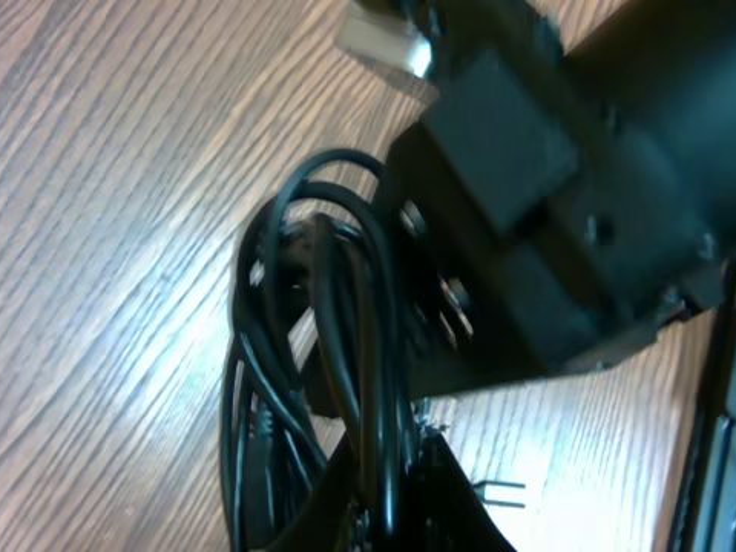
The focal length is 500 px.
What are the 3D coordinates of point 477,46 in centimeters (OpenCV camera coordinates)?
(1.9, -4.0, 8.5)

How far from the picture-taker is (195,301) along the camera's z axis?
0.920ft

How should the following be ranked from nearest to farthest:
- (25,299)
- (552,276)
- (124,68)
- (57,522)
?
(552,276), (57,522), (25,299), (124,68)

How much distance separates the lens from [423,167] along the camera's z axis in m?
0.103

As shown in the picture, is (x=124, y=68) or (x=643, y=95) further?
(x=124, y=68)

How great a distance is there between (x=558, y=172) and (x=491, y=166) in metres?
0.012

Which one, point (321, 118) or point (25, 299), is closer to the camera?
point (25, 299)

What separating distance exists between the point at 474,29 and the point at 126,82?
0.280 meters

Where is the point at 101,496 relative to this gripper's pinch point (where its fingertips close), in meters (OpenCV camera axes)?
(-0.134, 0.073, 0.154)

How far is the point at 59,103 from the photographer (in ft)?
0.956

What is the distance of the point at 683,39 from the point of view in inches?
3.13

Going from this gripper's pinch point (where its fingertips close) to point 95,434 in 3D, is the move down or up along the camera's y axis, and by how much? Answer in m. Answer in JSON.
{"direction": "down", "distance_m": 0.045}

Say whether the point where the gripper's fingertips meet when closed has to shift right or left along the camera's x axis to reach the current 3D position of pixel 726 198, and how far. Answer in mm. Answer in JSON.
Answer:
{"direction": "right", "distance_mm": 56}

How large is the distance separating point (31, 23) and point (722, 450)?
1.637 feet

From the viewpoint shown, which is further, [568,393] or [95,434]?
[568,393]

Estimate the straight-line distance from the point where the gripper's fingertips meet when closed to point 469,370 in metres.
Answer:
0.022

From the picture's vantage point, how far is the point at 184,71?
31.2cm

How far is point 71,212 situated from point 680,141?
0.291m

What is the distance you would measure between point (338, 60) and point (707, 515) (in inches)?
14.88

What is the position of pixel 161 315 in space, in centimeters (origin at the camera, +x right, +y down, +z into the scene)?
(-11.0, 2.1, 27.5)

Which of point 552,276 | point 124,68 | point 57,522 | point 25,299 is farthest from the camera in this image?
point 124,68

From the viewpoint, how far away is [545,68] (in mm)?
76

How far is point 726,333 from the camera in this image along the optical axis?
1.088 feet

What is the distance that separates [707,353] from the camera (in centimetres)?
34.2

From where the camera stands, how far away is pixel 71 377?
25.9cm

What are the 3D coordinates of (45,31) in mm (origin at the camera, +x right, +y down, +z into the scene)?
(-187, -142, 300)

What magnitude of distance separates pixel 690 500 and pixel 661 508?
19 millimetres
